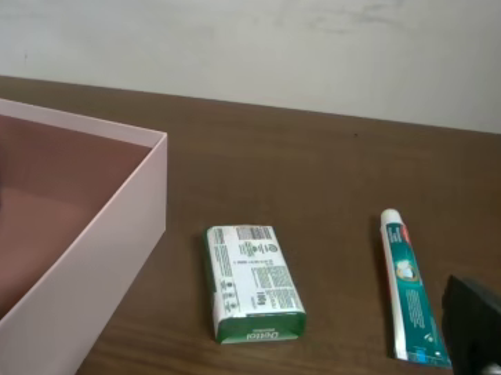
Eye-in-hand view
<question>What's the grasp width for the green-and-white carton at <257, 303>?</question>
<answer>Somewhere near 53mm.</answer>
